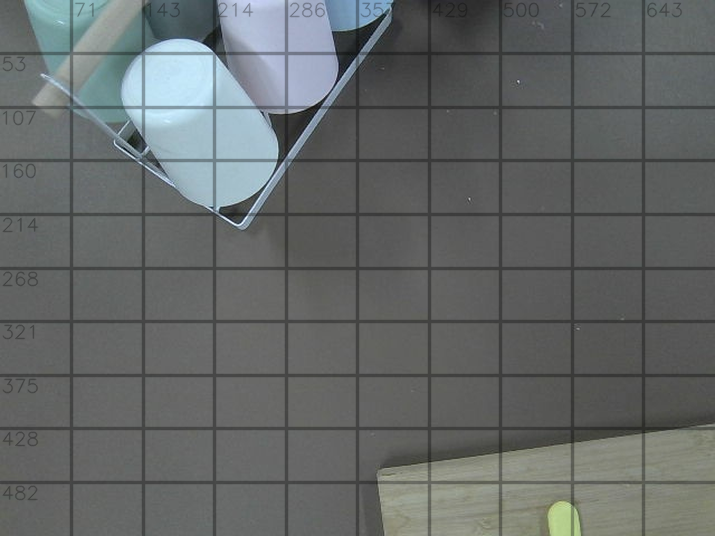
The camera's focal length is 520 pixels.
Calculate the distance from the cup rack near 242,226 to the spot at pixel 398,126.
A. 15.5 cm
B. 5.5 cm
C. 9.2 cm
A.
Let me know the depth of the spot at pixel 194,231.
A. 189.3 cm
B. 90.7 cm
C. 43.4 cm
C.
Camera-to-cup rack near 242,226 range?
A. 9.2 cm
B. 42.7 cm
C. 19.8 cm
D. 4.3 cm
B.
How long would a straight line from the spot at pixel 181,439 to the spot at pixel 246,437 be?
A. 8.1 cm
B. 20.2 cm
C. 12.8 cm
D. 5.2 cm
D.
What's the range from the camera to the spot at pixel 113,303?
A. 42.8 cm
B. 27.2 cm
A.
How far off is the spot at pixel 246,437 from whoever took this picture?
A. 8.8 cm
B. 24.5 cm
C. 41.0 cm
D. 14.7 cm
C.
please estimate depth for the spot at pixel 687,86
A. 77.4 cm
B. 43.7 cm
B.
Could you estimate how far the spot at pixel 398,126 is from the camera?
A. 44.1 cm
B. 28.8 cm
A.
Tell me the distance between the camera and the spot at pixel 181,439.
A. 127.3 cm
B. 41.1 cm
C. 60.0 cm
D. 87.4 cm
B.
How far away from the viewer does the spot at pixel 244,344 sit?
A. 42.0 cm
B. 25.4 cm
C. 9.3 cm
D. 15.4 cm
A.
